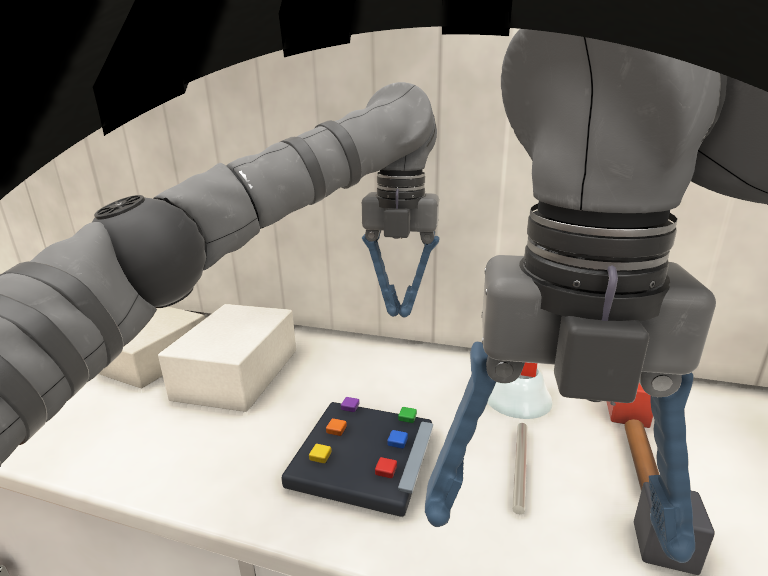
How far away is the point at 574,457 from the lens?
69.0cm

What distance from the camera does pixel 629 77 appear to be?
158 mm

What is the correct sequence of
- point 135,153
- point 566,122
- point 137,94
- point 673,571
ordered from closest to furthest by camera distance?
1. point 137,94
2. point 566,122
3. point 673,571
4. point 135,153

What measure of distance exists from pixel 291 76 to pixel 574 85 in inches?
32.00

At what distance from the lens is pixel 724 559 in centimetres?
53.5

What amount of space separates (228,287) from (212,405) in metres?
0.372

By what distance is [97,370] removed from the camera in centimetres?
33.6

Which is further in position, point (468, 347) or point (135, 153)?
point (135, 153)

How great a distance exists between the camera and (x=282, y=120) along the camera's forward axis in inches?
35.99

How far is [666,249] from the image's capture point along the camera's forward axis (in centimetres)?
19.5

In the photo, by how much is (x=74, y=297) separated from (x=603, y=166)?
1.080 feet

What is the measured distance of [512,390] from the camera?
78.2 centimetres

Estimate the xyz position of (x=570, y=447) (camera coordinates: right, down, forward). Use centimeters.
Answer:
(29.0, 24.8, 71.0)

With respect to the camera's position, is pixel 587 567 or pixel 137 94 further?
pixel 587 567

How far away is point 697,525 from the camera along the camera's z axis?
498 mm

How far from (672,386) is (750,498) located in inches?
22.56

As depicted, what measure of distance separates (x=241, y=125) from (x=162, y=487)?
2.252 ft

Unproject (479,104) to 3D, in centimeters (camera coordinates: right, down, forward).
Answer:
(16.6, -32.0, 79.6)

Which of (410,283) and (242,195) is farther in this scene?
(410,283)

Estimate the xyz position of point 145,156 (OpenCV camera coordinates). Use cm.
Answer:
(-54.5, -30.0, 104.4)

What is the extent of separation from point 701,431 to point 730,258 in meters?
0.292

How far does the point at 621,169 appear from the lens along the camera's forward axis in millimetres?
176

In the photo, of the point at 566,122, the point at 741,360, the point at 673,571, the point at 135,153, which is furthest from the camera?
the point at 135,153
